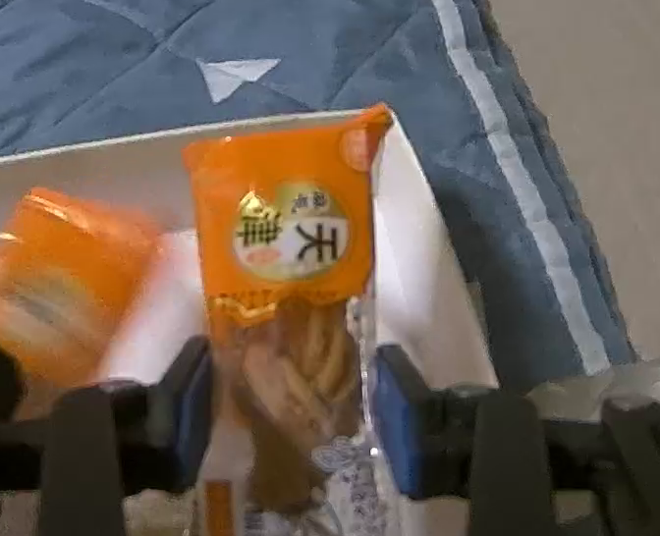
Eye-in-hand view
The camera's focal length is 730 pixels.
Compared with pixel <61, 467>, is pixel <343, 515> farther from the camera?
A: No
B: Yes
Answer: B
What distance separates the upright twist-snack packet located at <288, 269> from the camera?
A: 20.3 centimeters
B: 14.5 centimeters
Answer: B
What distance separates pixel <445, 111> from the camera?
A: 11.2 centimeters
B: 19.3 centimeters
C: 33.4 centimeters
Answer: C
What's the camera's distance to pixel <449, 54>?
A: 35.7 centimeters
B: 67.6 centimeters
Answer: A
Measure the upright twist-snack packet located at <288, 269> to pixel <538, 183>, straight line.
A: 20.0 centimeters
B: 43.6 centimeters
Answer: A
